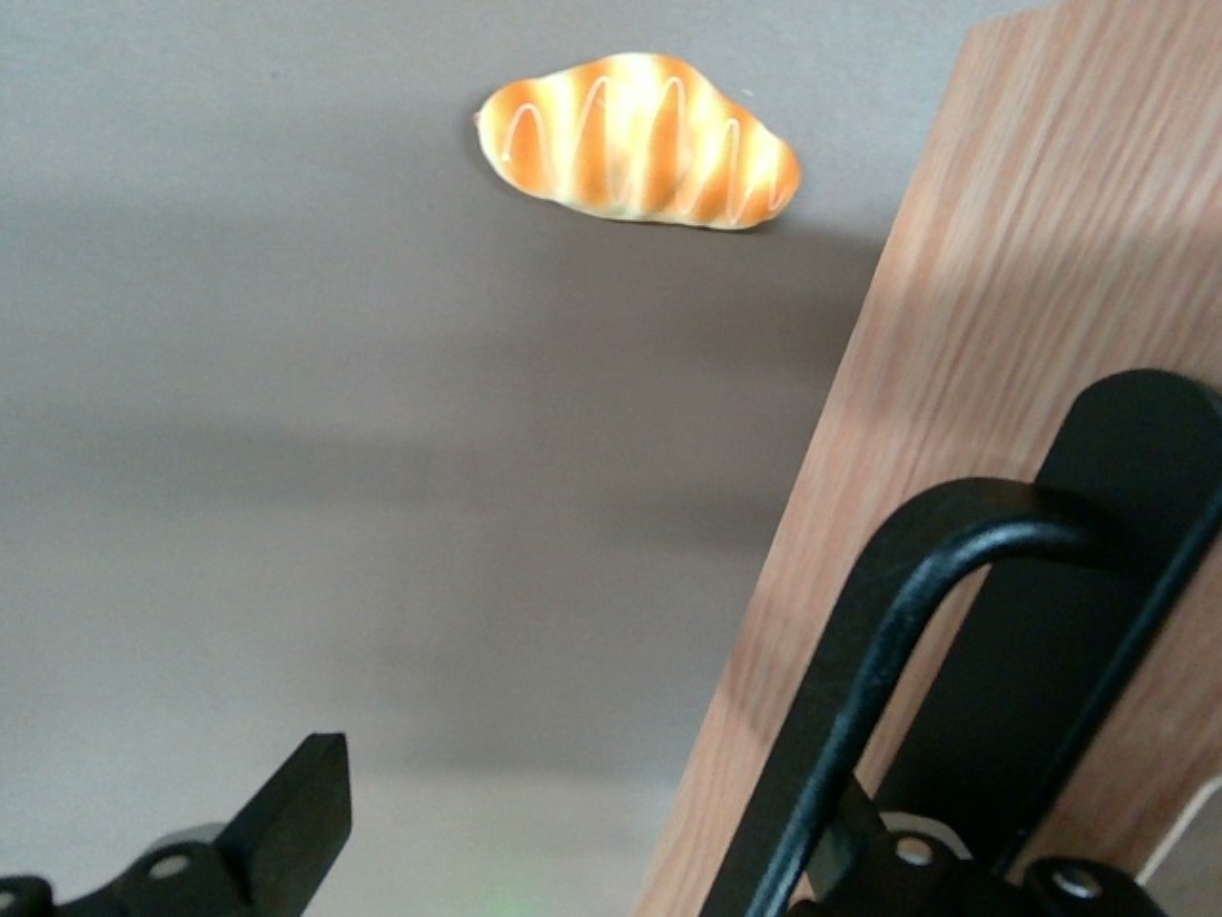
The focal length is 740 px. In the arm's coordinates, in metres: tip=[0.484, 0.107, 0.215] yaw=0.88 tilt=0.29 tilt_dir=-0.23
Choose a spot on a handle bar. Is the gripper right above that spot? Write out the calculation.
Handle bar: at (900, 631)
Where the gripper would land: (528, 398)
Error right in the image ≈ 0.046 m
Error up in the image ≈ 0.051 m, after correcting for the viewing angle (in raw pixels, the point is below the landing spot)
Image right, in the arm's axes = (cos(yaw), sin(yaw)) = (cos(0.88), sin(0.88)) = (0.637, 0.771)
Image up, in the arm's axes = (-sin(yaw), cos(yaw)) = (-0.771, 0.637)
Move = error right × image right + error up × image up = 0.046 × (0.637, 0.771) + 0.051 × (-0.771, 0.637) = (-0.010, 0.068) m
New position = tip + move = (0.484, 0.107) + (-0.010, 0.068) = (0.474, 0.175) m
Distance to move = √((-0.010)² + 0.068²) = 0.069 m
Lined up (within 0.02 m)? 0.069 ≥ 0.02, so no
